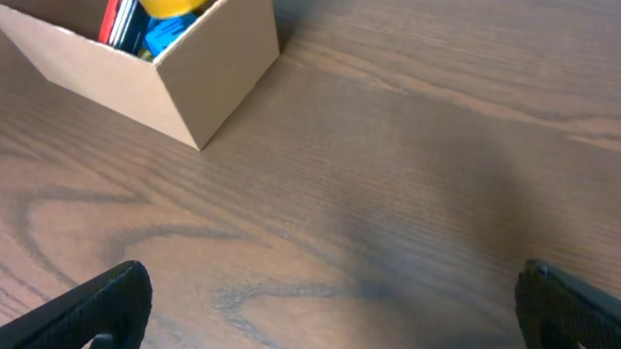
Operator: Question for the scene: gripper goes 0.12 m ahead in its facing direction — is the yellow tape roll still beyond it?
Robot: yep
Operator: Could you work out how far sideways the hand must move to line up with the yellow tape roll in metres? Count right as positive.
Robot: -0.126
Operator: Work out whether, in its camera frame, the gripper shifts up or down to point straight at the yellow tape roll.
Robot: up
